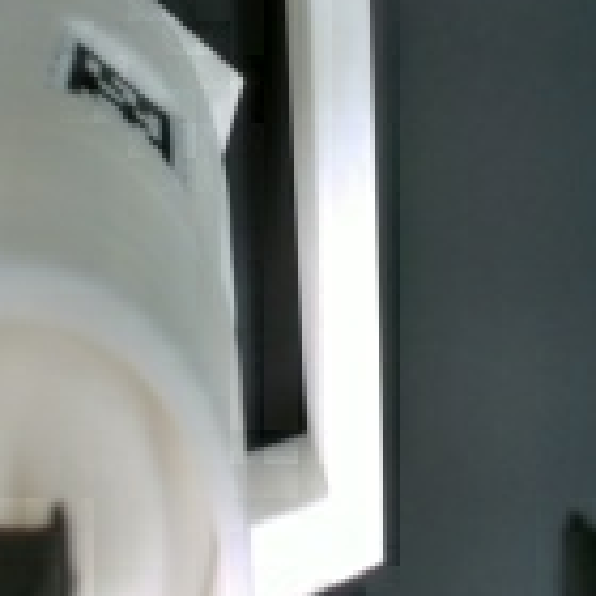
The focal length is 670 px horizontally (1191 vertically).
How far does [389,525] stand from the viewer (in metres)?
0.284

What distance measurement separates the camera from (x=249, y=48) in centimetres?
23.4

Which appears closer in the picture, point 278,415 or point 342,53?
point 342,53

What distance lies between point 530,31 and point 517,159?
0.093ft

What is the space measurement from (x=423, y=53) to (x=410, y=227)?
0.125 feet

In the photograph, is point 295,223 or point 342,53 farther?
point 295,223

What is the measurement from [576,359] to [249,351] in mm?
144

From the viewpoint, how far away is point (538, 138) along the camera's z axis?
27.2 centimetres

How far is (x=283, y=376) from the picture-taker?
26.0 cm

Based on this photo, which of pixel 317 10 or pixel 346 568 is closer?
pixel 317 10

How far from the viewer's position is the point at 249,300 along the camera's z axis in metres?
0.251

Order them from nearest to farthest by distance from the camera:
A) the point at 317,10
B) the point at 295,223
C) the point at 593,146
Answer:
1. the point at 317,10
2. the point at 295,223
3. the point at 593,146

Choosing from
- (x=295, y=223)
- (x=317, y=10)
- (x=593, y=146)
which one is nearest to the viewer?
(x=317, y=10)

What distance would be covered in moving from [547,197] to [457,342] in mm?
49

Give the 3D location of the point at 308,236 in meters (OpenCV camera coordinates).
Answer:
(0.004, -0.012, 0.230)

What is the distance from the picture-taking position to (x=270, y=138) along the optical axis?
0.794 feet

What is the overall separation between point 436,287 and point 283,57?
0.083m

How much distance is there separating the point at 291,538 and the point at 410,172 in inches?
3.54

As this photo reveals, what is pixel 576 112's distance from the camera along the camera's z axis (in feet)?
0.900

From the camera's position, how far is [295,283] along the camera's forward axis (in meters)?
0.254

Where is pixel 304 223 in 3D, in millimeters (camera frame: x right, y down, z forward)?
(2, -15, 234)

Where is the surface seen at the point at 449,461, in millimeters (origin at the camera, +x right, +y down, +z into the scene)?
(63, 38, 287)

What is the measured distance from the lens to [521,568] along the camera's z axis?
1.005ft
